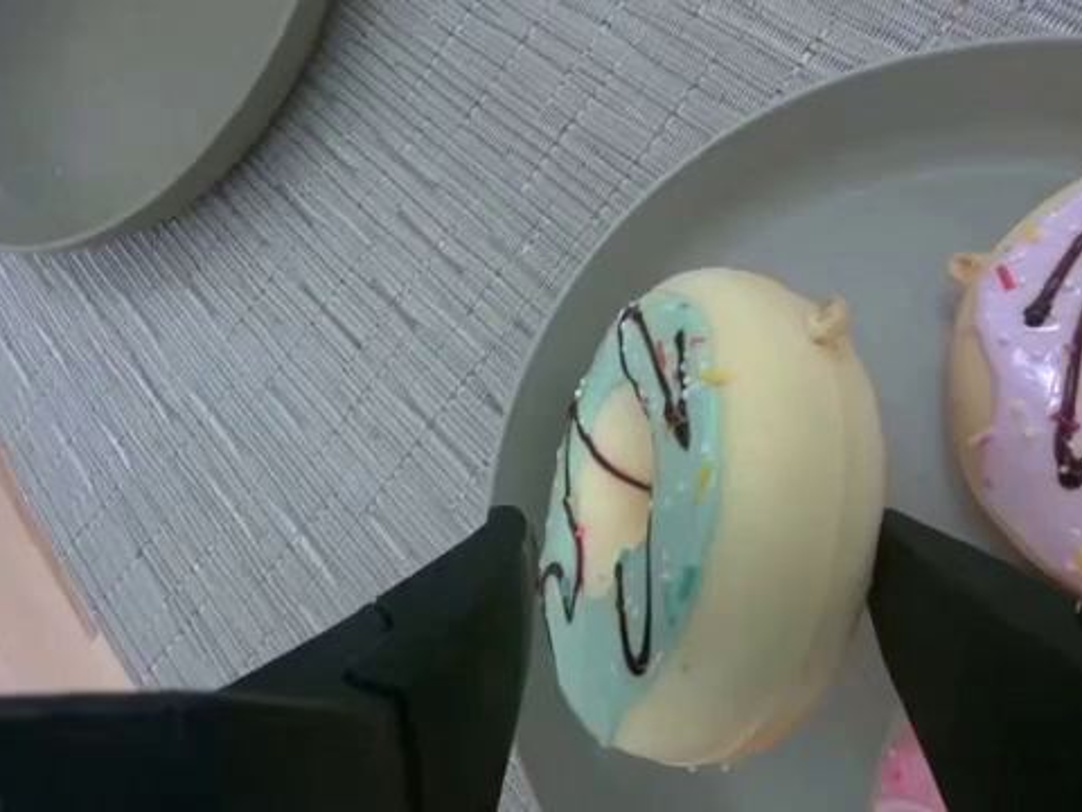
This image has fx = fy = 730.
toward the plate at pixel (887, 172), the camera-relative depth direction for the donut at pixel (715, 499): farther
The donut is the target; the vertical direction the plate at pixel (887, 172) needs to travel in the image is down.
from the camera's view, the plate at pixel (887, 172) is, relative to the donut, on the right.
